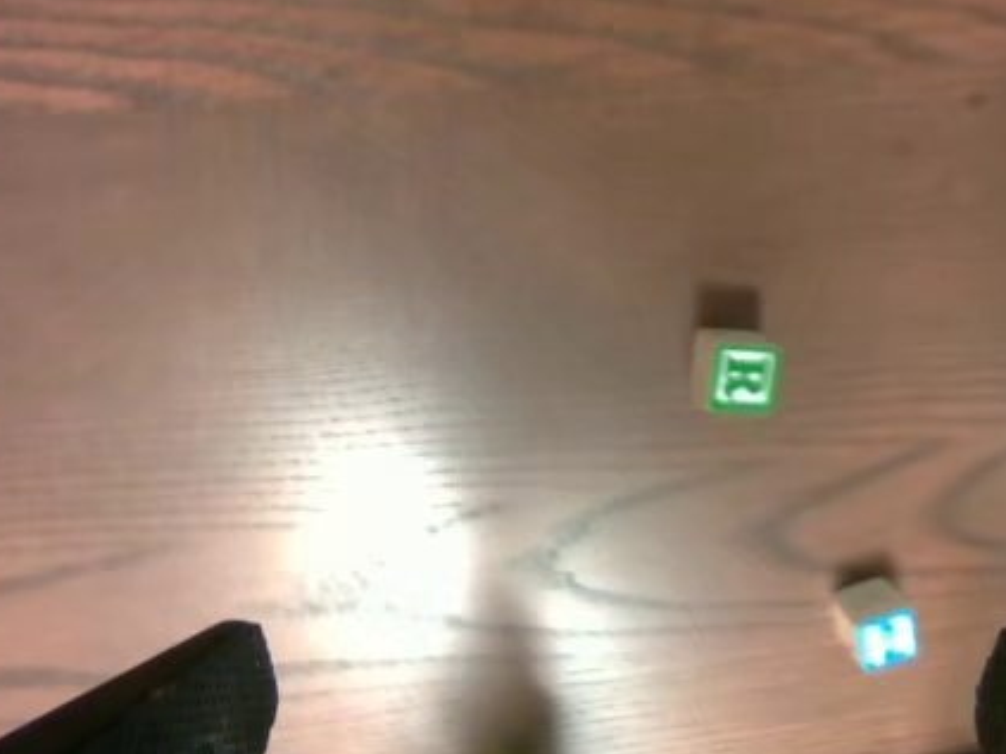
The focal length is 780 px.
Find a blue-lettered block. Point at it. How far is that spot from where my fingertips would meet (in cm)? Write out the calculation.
Where the fingertips would meet: at (611, 665), depth ≈ 9.5 cm
Blue-lettered block: at (876, 614), depth ≈ 38.1 cm
Forward = object depth - fingertip depth = 38.1 - 9.5 = 28.6 cm
Right of the fingertips ≈ 12.8 cm
Down from the fingertips ≈ 7.7 cm
Total distance = sqrt(forward^2 + right^2 + down^2) = sqrt(28.6^2 + 12.8^2 + 7.7^2) = 32.3 cm
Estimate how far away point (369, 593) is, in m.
0.36
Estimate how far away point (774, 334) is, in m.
0.36
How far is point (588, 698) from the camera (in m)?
0.40
